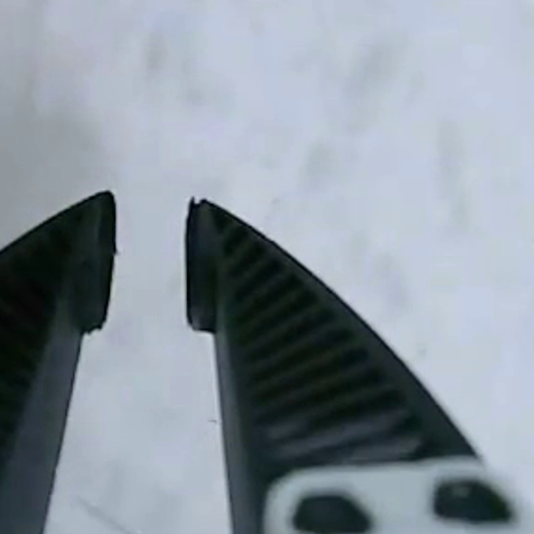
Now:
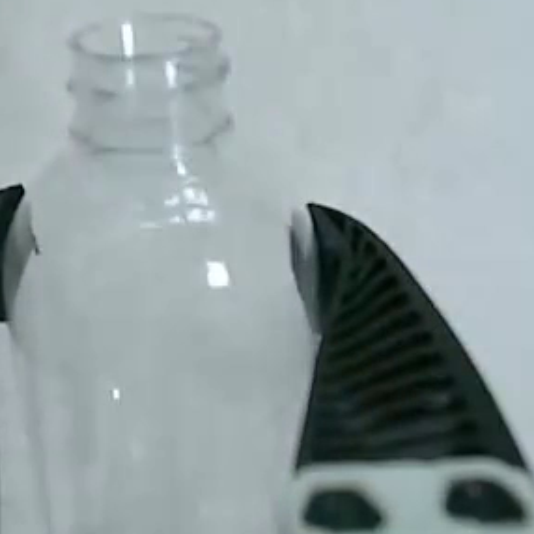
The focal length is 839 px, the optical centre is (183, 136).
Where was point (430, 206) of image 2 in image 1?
out of view
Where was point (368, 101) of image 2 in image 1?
out of view
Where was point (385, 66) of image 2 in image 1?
out of view
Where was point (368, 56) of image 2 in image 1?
out of view
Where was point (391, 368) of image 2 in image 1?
on the gripper
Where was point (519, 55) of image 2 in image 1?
out of view
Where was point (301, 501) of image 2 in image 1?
on the gripper
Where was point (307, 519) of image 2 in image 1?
on the gripper
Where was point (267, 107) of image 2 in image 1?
out of view
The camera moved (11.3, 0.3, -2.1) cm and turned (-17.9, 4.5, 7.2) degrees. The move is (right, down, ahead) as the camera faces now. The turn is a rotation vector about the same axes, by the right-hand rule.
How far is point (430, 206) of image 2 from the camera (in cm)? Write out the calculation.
In image 1: out of view, so can't triangulate
Depth by eye ≈ 23.6 cm
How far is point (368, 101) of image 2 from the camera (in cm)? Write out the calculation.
In image 1: out of view, so can't triangulate
Depth by eye ≈ 22.7 cm
